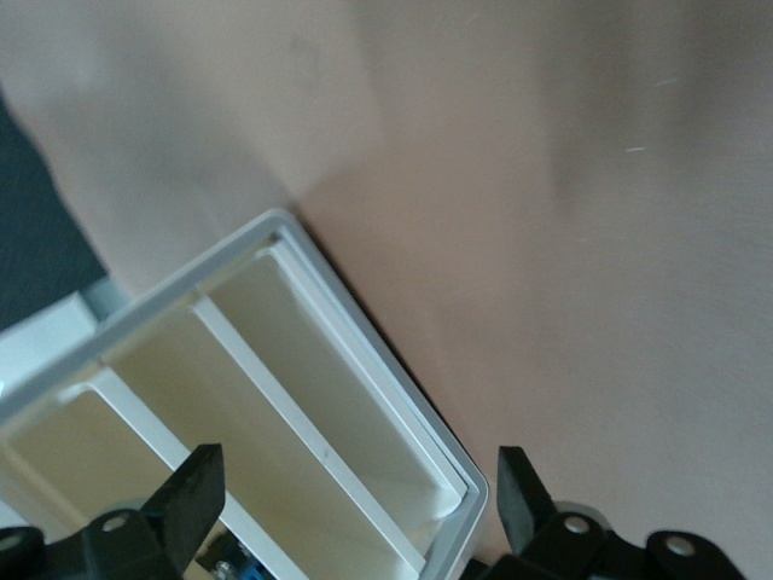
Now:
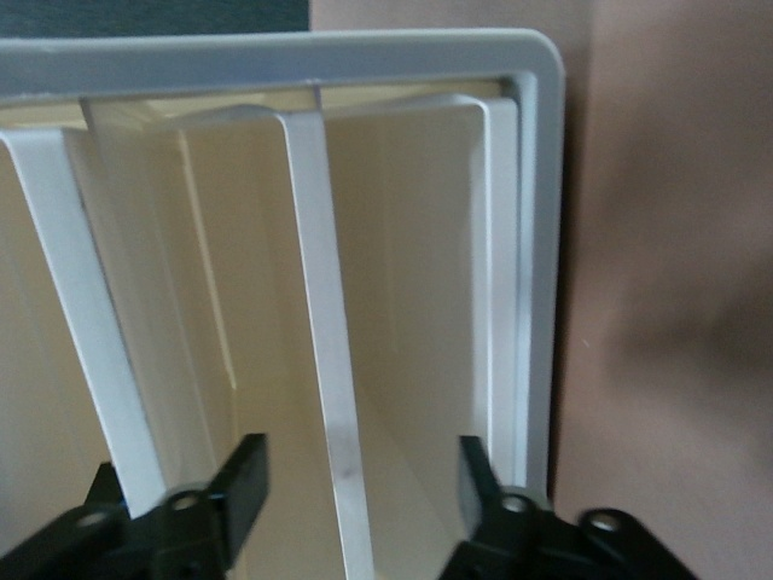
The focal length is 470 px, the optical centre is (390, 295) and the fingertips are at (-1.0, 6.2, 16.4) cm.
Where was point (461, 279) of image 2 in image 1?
[314, 333]
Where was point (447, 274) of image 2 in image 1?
[306, 337]
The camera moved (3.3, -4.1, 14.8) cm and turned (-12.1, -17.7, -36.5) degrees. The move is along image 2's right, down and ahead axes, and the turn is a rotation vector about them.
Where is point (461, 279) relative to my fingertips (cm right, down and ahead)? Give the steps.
In image 1: (314, 333)
Lens distortion: small
With the camera's turn undone = (314, 333) rotated by (12.1, 17.7, 36.5) degrees = (475, 231)
Parallax in y = 231 - 279 = -48 px
Pixels from centre = 231 - 295 = -64 px
Depth = (focal length × move down - pixels from centre × move ahead) / parallax = (470 × (-4.1) - (-64) × 14.8) / (-48) = (-1927 - (-947.2)) / (-48) = -979.8 / (-48) = 20.4 cm
Right of the camera = (x - centre x) × depth / focal length = (461 - 390) × 20.4 / 470 = 3.1 cm
Down from the camera = (y - centre y) × depth / focal length = (279 - 295) × 20.4 / 470 = -0.7 cm
From the fingertips = (right, down, depth) - fingertips = (3.1, -0.7, 20.4) - (-1.0, 6.2, 16.4) = (4.1, -6.9, 4.0) cm
Would the fingertips close on that exact spot? no
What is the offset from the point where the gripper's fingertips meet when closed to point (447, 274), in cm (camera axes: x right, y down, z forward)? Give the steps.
In image 1: (306, 337)
Lens distortion: small
With the camera's turn undone = (306, 337) rotated by (12.1, 17.7, 36.5) degrees = (466, 230)
Parallax in y = 230 - 274 = -44 px
Pixels from centre = 230 - 295 = -65 px
Depth = (focal length × move down - pixels from centre × move ahead) / parallax = (470 × (-4.1) - (-65) × 14.8) / (-44) = (-1927 - (-962)) / (-44) = -965 / (-44) = 21.9 cm
Right of the camera = (x - centre x) × depth / focal length = (447 - 390) × 21.9 / 470 = 2.7 cm
Down from the camera = (y - centre y) × depth / focal length = (274 - 295) × 21.9 / 470 = -1.0 cm
From the fingertips = (right, down, depth) - fingertips = (2.7, -1.0, 21.9) - (-1.0, 6.2, 16.4) = (3.7, -7.2, 5.5) cm
Would the fingertips close on that exact spot? no
